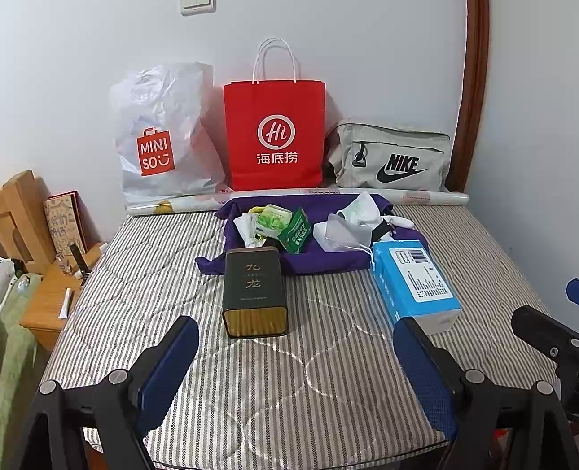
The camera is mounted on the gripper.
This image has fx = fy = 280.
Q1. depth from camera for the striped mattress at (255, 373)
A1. 306 millimetres.

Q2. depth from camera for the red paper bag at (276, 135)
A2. 607 millimetres.

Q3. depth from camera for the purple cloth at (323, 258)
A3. 437 millimetres.

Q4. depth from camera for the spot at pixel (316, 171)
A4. 670 millimetres.

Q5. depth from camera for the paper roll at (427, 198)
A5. 643 millimetres.

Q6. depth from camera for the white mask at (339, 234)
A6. 479 millimetres.

